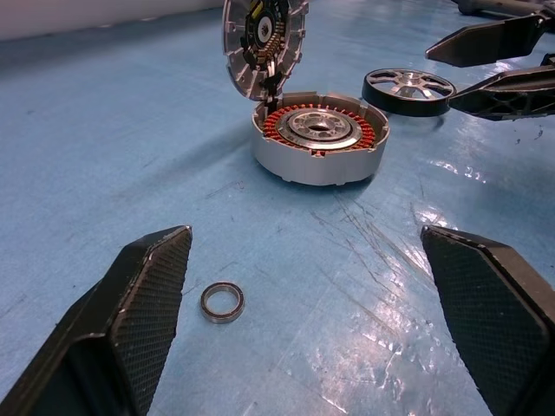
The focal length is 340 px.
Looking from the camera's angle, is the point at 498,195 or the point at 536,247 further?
the point at 498,195

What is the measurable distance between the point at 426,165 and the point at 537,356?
0.711 ft

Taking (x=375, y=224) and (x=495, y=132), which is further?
(x=495, y=132)

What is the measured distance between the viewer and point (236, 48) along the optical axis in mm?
211

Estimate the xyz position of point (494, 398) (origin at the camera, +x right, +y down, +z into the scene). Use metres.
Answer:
(0.047, 0.040, 0.073)

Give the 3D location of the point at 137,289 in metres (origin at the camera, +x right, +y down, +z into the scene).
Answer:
(-0.029, 0.016, 0.069)

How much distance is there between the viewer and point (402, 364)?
140mm

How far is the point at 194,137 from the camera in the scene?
10.77 inches

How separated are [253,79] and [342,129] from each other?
6.9 cm

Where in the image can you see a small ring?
(223,303)

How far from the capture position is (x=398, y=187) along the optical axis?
0.235m

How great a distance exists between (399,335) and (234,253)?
0.291 ft

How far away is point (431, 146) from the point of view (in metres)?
0.284

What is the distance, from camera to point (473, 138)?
0.302 m

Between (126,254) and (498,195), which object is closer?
(126,254)

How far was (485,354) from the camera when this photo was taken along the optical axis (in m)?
0.075

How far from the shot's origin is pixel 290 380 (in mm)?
133

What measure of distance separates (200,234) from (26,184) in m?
0.124
